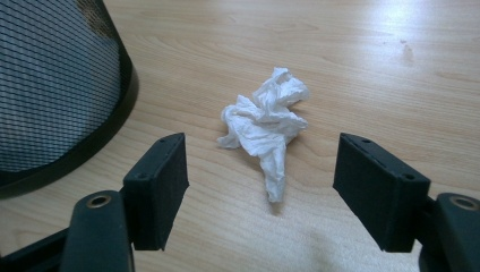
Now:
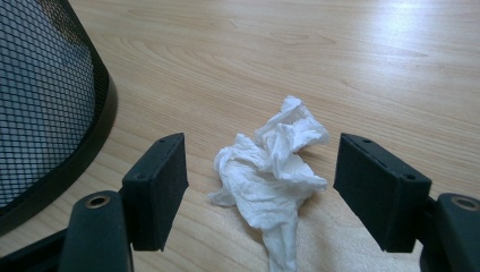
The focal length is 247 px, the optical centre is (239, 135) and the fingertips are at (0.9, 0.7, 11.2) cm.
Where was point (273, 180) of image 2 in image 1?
[267, 126]
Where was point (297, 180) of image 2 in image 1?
[282, 116]
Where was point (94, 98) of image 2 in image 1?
[121, 78]
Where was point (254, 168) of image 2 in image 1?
[252, 119]
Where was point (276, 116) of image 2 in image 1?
[268, 80]
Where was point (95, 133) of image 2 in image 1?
[122, 106]
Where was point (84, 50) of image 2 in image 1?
[114, 42]
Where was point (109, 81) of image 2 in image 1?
[132, 67]
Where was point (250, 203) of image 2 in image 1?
[250, 140]
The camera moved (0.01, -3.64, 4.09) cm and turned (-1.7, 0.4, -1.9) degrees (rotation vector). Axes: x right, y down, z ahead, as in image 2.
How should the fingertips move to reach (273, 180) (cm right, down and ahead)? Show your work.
In image 1: (267, 126)
Lens distortion: small
Corrected for the turn = (267, 126) rotated by (1.7, -0.4, 1.9) degrees = (266, 120)
Disparity in y = 120 - 180 = -60 px
Pixels from centre = 120 - 135 = -15 px
Depth = (focal length · move down - pixels from centre · move ahead) / disparity = (247 · (-3.64) - (-15) · 4.09) / (-60) = (-899.08 - (-61.35)) / (-60) = -837.73 / (-60) = 14.0 cm
Right of the camera = (x - centre x) · depth / focal length = (273 - 239) · 14.0 / 247 = 1.9 cm
Down from the camera = (y - centre y) · depth / focal length = (180 - 135) · 14.0 / 247 = 2.6 cm
From the fingertips = (right, down, depth) - fingertips = (1.9, 2.6, 14.0) - (0.9, 0.7, 11.2) = (1.0, 1.9, 2.8) cm
Is that point where the fingertips would close? no
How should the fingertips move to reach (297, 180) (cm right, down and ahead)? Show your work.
In image 1: (282, 116)
Lens distortion: small
Corrected for the turn = (282, 116) rotated by (1.7, -0.4, 1.9) degrees = (281, 110)
Disparity in y = 110 - 180 = -70 px
Pixels from centre = 110 - 135 = -25 px
Depth = (focal length · move down - pixels from centre · move ahead) / disparity = (247 · (-3.64) - (-25) · 4.09) / (-70) = (-899.08 - (-102.25)) / (-70) = -796.83 / (-70) = 11.4 cm
Right of the camera = (x - centre x) · depth / focal length = (297 - 239) · 11.4 / 247 = 2.7 cm
Down from the camera = (y - centre y) · depth / focal length = (180 - 135) · 11.4 / 247 = 2.1 cm
From the fingertips = (right, down, depth) - fingertips = (2.7, 2.1, 11.4) - (0.9, 0.7, 11.2) = (1.8, 1.4, 0.2) cm
Is that point where the fingertips would close? maybe
